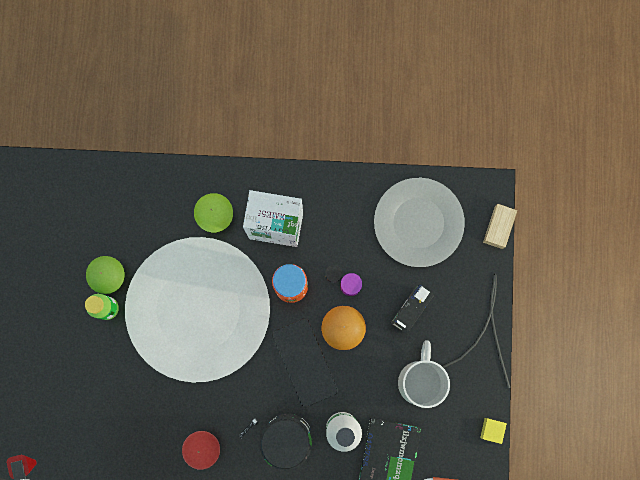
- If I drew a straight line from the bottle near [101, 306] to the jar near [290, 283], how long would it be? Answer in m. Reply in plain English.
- Roughly 0.33 metres.
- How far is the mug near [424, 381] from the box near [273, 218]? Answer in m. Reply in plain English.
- It's about 0.42 metres.
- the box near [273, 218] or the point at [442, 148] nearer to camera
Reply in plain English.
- Looks like the box near [273, 218].
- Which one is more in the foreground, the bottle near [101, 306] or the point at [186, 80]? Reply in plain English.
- It's the bottle near [101, 306].
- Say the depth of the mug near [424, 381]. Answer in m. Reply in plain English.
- It's 1.82 metres away.
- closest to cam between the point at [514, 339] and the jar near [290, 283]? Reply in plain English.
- It's the jar near [290, 283].
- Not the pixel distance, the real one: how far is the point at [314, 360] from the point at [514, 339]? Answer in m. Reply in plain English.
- Roughly 0.85 metres in a straight line.
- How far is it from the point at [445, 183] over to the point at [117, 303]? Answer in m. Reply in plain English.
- Looks like 0.65 metres.
